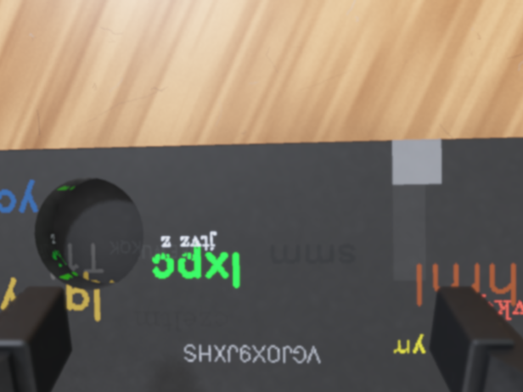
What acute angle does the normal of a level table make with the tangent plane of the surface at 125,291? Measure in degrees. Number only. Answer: 90
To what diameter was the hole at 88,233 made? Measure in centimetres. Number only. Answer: 2.8
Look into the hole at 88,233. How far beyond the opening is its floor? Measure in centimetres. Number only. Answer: 1.0
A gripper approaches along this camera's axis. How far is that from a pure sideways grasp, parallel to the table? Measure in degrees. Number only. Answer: 83
